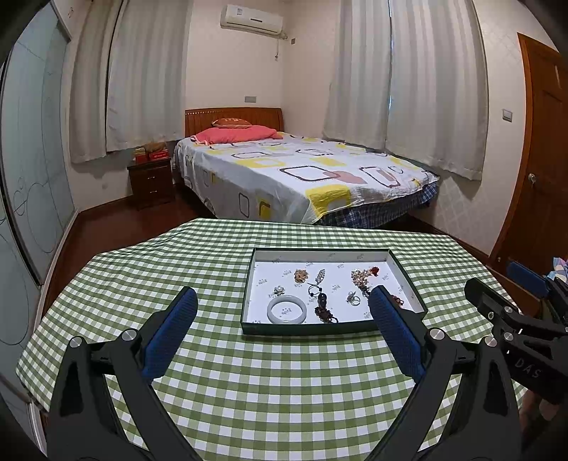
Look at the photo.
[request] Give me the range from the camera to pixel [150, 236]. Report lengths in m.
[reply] 1.47
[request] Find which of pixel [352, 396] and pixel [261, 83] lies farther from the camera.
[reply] pixel [261, 83]
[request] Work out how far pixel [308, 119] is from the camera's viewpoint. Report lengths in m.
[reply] 2.46
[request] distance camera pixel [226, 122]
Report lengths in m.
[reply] 2.07
